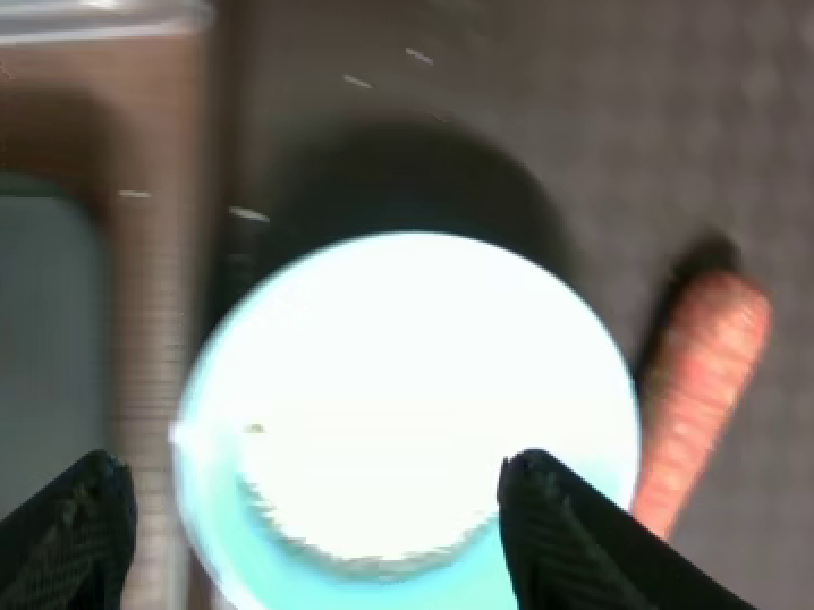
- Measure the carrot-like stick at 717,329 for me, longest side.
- The object referred to as the carrot-like stick at 717,329 is roughly 75 mm long.
